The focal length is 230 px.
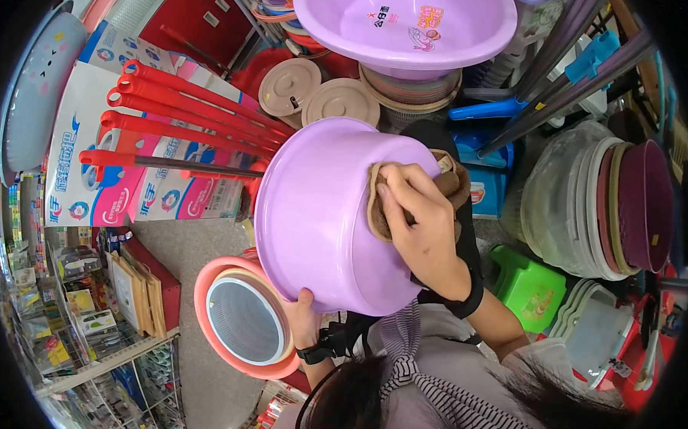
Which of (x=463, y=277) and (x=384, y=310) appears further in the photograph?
(x=384, y=310)

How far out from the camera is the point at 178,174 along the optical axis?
52.7 centimetres

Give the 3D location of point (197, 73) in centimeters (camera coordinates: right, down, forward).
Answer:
(-34.6, -33.5, 39.6)

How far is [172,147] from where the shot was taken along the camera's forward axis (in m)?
0.460

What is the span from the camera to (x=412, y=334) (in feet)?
1.043

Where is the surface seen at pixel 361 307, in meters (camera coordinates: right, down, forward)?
(0.020, 0.106, 0.253)

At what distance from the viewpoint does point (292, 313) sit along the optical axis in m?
0.316

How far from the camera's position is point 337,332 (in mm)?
360

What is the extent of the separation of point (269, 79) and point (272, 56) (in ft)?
0.996

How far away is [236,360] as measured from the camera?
1.666 feet

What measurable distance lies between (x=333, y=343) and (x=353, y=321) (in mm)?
104

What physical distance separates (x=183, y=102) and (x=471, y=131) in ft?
2.796

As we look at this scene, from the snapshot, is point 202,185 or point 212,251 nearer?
point 202,185

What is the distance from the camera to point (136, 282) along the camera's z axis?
763 mm

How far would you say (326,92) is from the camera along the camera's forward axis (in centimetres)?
60.6

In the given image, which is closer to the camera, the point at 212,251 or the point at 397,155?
the point at 397,155

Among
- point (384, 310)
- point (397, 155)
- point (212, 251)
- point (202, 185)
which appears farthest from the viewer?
point (212, 251)

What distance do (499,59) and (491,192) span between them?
18.06 inches

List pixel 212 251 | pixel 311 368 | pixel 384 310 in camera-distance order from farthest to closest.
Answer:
pixel 212 251, pixel 311 368, pixel 384 310

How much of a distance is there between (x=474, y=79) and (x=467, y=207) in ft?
1.330

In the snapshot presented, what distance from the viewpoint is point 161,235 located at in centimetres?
110.6

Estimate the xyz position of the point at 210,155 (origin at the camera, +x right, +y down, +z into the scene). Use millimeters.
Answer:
(-409, -181, 619)

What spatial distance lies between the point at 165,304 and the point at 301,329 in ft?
3.578
